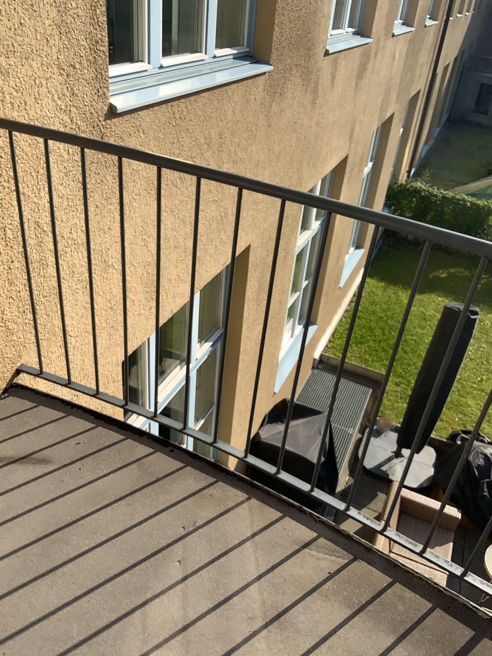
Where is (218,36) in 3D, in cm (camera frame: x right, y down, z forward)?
(-18, -179, 339)

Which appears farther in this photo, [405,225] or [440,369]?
[440,369]

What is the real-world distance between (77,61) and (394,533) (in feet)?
6.45

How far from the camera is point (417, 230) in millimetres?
1280

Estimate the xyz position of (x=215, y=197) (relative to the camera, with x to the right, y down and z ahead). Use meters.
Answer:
(-0.21, -0.85, 3.61)

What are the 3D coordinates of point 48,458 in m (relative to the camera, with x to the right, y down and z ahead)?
(-0.69, 0.46, 1.90)

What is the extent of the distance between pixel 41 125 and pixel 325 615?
1813mm

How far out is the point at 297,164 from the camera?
4.87m

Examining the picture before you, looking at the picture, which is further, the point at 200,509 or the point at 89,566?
the point at 200,509

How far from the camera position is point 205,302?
4918mm

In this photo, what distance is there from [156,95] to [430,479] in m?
2.06

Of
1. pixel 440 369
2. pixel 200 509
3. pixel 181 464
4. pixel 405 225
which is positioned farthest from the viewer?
pixel 181 464

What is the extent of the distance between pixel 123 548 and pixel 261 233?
3136 mm

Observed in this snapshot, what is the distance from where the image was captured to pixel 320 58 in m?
4.48

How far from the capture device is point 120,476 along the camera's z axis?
1.86 meters

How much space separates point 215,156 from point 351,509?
233 centimetres

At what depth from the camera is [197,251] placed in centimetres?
370

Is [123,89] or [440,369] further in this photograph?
[123,89]

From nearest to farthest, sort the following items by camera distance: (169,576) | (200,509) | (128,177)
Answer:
(169,576) → (200,509) → (128,177)

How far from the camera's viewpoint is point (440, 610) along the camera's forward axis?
5.15ft

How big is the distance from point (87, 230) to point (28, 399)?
75cm

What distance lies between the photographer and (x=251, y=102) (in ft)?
12.0

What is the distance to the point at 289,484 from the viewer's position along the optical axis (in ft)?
6.08
